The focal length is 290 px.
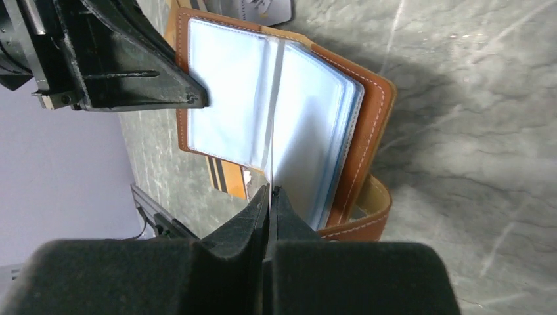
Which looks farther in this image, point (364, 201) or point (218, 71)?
point (218, 71)

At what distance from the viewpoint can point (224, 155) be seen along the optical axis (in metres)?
0.209

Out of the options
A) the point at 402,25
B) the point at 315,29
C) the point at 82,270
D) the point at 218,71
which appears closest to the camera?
the point at 82,270

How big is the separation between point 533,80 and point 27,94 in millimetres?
742

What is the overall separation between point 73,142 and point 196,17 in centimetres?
59.3

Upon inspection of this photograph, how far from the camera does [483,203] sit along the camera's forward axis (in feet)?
0.386

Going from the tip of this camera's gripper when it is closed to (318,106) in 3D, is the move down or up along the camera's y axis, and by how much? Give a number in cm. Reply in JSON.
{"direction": "up", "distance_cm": 4.3}

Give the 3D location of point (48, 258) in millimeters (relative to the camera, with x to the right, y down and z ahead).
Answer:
(-26, 12, 32)

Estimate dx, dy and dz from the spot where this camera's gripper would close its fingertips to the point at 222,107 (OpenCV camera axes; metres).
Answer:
(-0.035, -0.051, 0.043)

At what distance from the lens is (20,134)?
1.800 ft

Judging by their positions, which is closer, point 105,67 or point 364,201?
point 364,201

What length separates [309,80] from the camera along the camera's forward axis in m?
0.142

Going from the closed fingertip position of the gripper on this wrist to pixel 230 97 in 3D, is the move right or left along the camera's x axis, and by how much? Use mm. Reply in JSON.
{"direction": "left", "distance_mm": 29}

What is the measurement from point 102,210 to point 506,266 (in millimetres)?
760

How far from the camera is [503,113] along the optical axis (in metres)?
0.105

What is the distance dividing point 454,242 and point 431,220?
0.013m

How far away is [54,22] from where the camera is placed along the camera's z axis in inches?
6.80

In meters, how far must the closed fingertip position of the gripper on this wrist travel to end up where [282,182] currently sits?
0.017

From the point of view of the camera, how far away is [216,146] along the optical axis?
20.8cm

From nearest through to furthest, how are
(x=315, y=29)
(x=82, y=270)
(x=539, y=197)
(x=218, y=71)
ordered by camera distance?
1. (x=82, y=270)
2. (x=539, y=197)
3. (x=315, y=29)
4. (x=218, y=71)

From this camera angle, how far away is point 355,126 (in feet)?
0.428

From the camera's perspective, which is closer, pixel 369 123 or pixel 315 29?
pixel 369 123

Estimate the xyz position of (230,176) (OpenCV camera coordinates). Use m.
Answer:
(-0.053, 0.020, 0.285)

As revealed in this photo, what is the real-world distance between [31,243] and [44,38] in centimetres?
60.8

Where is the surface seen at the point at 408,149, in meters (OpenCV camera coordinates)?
(0.060, -0.003, 0.137)

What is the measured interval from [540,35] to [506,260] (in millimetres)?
87

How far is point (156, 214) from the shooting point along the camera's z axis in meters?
0.557
